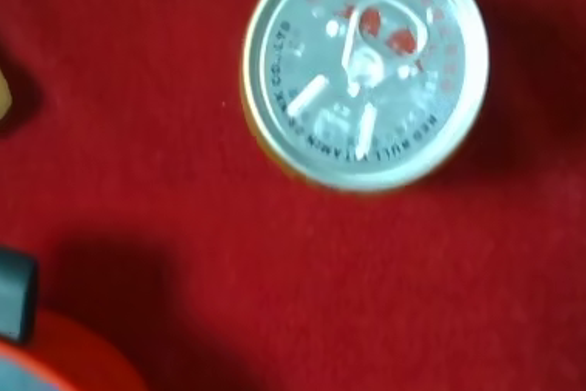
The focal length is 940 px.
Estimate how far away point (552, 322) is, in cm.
33.0
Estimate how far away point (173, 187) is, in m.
0.330
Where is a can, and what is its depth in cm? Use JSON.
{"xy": [368, 57], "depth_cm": 23.5}
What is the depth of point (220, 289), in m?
0.334
